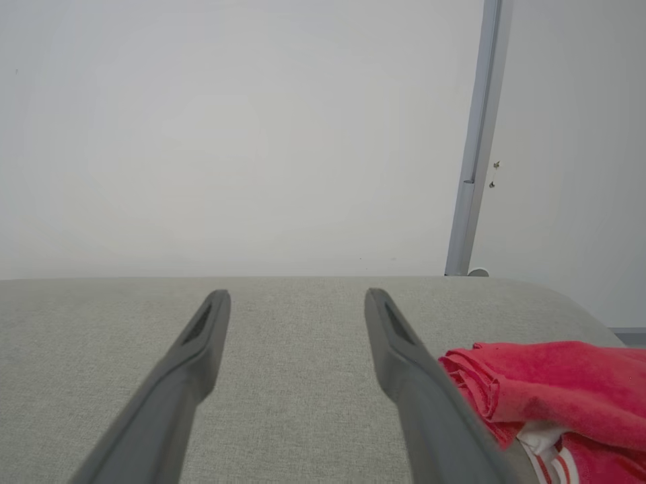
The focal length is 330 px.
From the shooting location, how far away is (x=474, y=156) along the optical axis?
0.608 m

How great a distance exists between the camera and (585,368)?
0.266m

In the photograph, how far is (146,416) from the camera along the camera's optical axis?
0.061 meters

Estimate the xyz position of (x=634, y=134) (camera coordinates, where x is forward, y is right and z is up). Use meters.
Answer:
(0.604, 0.541, 0.187)

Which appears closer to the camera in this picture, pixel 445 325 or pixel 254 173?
pixel 445 325

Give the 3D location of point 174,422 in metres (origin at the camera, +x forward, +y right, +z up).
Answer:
(0.065, -0.030, -0.037)

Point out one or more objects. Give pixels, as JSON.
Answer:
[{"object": "garment", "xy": [567, 383]}]

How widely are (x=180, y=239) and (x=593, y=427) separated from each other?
63.1 cm

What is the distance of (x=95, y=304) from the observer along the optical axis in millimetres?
428

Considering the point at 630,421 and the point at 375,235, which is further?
the point at 375,235

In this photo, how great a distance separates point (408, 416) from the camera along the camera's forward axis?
0.077m

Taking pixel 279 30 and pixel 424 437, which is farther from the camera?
pixel 279 30

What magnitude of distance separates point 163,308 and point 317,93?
1.341ft

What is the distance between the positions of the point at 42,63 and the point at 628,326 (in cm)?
124.6

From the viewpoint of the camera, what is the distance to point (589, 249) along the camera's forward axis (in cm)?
68.8

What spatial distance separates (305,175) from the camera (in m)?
0.601

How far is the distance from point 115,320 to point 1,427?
151 mm

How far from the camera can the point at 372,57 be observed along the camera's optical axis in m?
0.530
